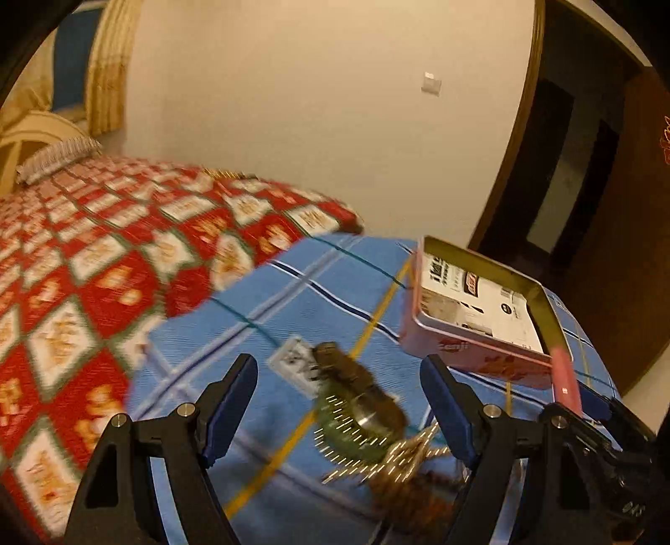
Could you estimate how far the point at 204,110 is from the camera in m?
1.29

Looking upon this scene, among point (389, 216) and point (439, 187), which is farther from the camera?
point (389, 216)

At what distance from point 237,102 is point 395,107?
3.197 ft

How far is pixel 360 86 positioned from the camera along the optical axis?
39.36 inches

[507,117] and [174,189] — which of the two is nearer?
[174,189]

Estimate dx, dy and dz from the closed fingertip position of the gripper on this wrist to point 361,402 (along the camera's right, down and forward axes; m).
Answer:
(0.015, 0.035, 0.018)

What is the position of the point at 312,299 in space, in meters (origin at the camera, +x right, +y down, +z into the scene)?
(-0.023, 0.009, 0.238)

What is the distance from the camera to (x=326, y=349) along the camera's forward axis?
0.17m

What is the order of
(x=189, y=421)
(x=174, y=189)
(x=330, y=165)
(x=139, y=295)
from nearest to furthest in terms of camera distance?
(x=189, y=421), (x=139, y=295), (x=174, y=189), (x=330, y=165)

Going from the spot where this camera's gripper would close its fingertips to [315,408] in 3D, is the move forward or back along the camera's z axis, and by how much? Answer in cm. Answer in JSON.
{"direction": "forward", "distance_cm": 2.4}

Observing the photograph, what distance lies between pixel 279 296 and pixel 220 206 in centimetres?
23.4

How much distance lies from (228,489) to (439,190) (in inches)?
54.33

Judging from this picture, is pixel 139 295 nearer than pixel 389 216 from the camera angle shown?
Yes

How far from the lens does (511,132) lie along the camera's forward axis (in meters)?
0.86

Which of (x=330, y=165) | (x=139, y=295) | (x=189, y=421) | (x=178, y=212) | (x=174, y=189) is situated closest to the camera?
(x=189, y=421)

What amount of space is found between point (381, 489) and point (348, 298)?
6.97 inches

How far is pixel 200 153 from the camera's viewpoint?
59.10 inches

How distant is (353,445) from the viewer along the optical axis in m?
0.13

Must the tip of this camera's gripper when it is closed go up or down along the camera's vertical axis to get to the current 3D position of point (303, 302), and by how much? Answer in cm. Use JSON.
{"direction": "up", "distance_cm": 2.3}

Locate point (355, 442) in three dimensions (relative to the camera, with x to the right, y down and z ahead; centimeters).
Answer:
(1.1, 9.1, 13.4)

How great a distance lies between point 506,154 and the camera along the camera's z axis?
936mm

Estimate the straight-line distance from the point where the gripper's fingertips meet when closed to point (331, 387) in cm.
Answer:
4.2

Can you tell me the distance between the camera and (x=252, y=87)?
113.5 cm

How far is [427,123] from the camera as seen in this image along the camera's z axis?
3.322ft

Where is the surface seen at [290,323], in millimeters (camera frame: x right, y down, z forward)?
(-39, 28, 209)

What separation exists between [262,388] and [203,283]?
144 millimetres

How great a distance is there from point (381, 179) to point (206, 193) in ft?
3.47
